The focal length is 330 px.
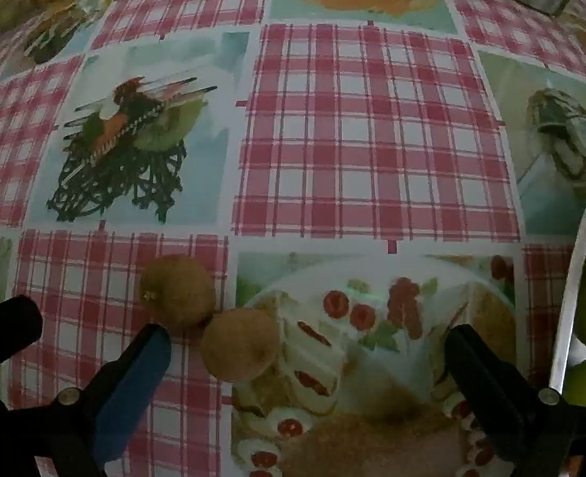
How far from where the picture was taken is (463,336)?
0.304 feet

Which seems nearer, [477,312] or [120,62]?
[477,312]

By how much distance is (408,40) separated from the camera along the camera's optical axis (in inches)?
5.73

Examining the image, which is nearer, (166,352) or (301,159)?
(166,352)

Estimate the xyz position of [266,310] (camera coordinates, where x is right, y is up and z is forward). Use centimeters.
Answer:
(-0.9, -2.5, 11.4)

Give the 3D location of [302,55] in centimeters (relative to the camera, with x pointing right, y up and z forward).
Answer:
(0.4, 9.1, 14.4)

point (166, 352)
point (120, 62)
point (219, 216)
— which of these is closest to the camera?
point (166, 352)

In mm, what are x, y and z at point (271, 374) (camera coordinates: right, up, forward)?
(-8, -48, 108)

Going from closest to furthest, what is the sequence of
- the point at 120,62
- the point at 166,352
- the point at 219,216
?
the point at 166,352 < the point at 219,216 < the point at 120,62

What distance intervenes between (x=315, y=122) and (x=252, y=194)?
1.64 inches

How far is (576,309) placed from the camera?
8.3cm

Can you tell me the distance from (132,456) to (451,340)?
131mm

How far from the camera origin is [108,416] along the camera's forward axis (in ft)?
0.208

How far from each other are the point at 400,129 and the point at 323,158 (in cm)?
3.7

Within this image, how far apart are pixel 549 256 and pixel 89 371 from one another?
0.205 meters

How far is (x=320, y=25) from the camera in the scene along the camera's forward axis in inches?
5.91

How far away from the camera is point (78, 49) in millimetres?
162

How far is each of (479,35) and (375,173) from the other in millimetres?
130

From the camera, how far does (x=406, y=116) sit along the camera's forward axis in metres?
0.131

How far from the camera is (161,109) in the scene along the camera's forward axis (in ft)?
0.459

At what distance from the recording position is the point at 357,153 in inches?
5.03

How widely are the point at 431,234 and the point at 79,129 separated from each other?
0.180 metres

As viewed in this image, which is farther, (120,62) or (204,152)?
(120,62)
